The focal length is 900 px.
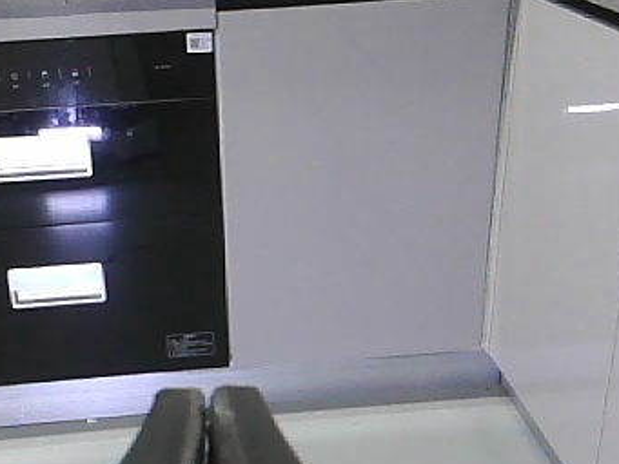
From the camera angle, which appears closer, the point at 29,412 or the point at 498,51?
the point at 498,51

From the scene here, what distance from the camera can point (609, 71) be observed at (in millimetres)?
1172

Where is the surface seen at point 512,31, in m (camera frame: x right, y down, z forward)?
(0.314, -0.314, 1.456)

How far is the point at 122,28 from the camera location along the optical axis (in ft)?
4.469

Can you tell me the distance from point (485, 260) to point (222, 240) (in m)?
0.467

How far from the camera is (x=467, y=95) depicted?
58.87 inches

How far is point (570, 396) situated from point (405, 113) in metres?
0.501

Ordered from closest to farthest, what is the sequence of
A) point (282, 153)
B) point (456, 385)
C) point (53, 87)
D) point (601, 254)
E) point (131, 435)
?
1. point (601, 254)
2. point (53, 87)
3. point (282, 153)
4. point (131, 435)
5. point (456, 385)

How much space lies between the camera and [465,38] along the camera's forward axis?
4.773ft

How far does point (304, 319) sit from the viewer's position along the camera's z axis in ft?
5.351

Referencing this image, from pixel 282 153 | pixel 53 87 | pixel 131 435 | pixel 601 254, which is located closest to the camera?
pixel 601 254

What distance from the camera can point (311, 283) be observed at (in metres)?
1.602

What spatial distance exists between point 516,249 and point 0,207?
2.776 ft

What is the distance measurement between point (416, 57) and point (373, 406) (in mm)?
661

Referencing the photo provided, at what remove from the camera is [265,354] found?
64.98 inches

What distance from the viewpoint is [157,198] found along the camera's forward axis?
4.886 ft

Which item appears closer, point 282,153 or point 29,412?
point 282,153

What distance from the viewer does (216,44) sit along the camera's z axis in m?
1.394

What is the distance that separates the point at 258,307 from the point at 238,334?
6.5 cm

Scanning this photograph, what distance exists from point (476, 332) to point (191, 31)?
762 mm

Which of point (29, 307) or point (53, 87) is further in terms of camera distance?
point (29, 307)

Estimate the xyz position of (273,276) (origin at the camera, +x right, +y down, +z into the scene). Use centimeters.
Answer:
(-6.3, 7.8, 158.3)

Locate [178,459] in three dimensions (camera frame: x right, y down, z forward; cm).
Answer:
(-1.4, 2.4, 9.4)
